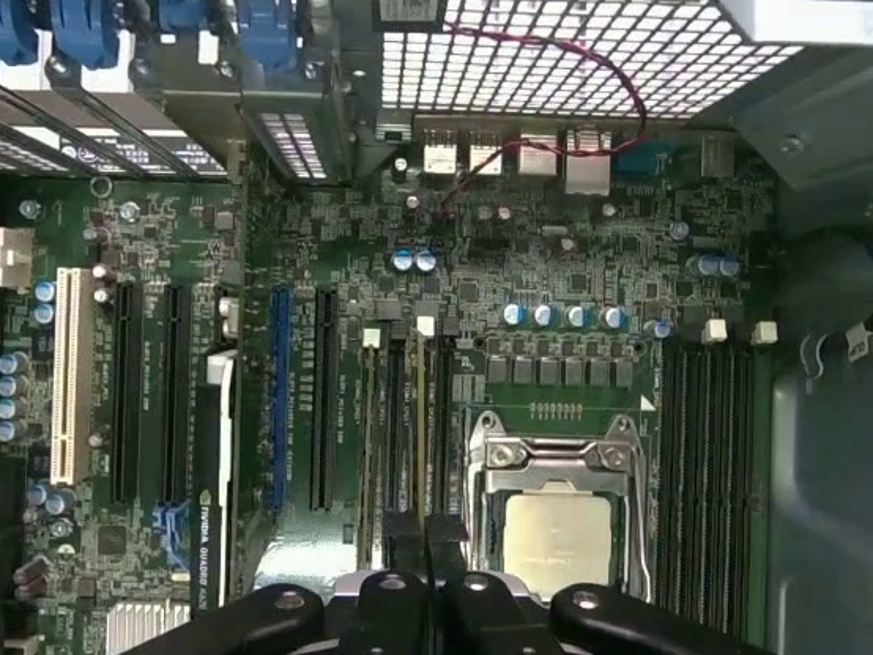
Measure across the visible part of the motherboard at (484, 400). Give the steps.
True span ~ 30.9 cm
Opposite edges: (23, 420), (767, 388)
Span in the image = sqrt((767 - 23)**2 + (420 - 388)**2) = 745 px
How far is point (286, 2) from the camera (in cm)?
13.1
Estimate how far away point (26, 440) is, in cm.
25.6
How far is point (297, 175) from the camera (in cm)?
24.0
